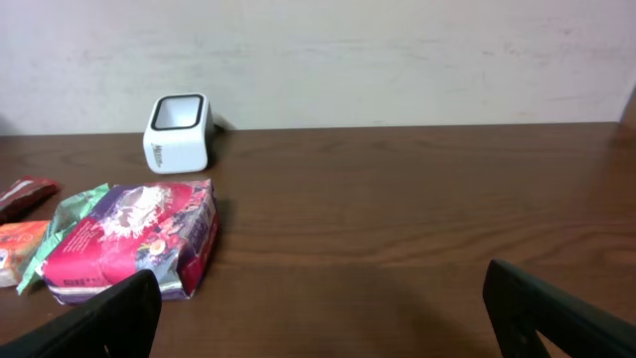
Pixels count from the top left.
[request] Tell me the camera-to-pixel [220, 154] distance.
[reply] 53.8 cm.
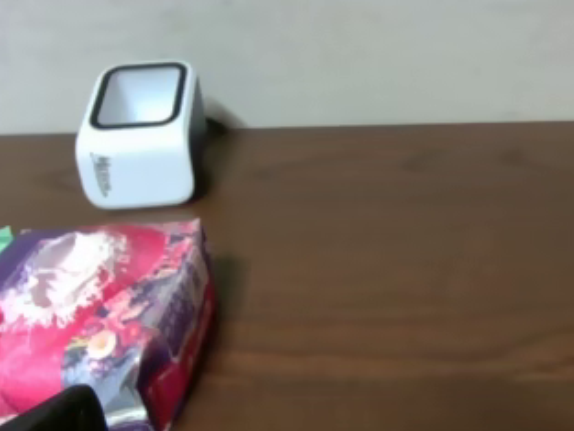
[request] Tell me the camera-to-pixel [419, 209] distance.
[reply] 45.3 cm.
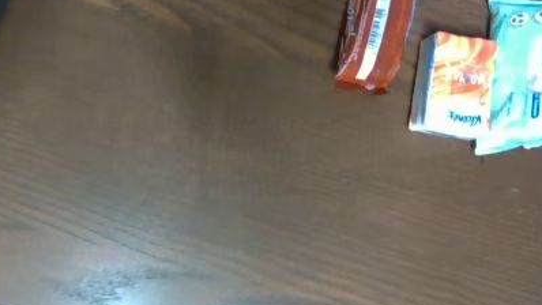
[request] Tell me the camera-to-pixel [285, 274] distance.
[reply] 35.0 cm.
